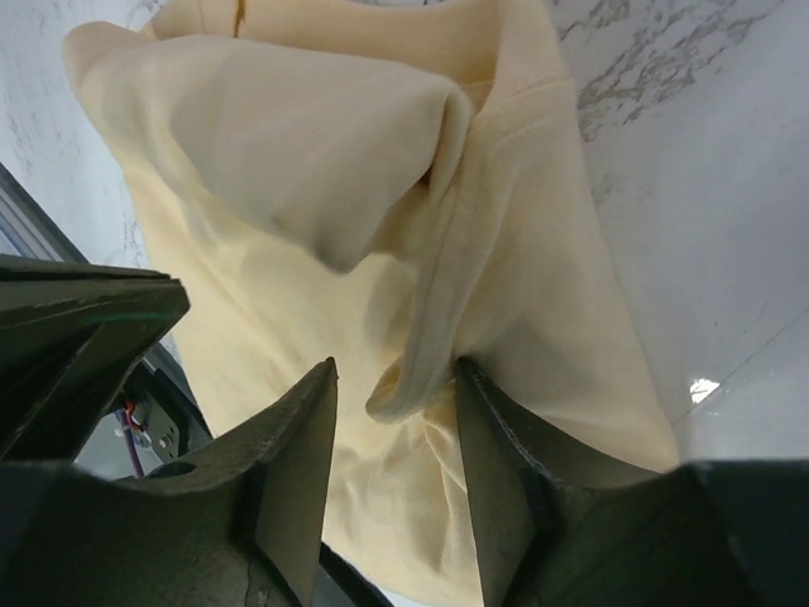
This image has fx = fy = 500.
Q1. How far does the pale yellow-cream cloth t-shirt @ [355, 176] lie from the point of view of this shot?
A1. 9.9 cm

Q2. From the jaws, how far left or right is the pale yellow-cream cloth t-shirt @ [355, 176]?
A2. Left by 0.7 cm

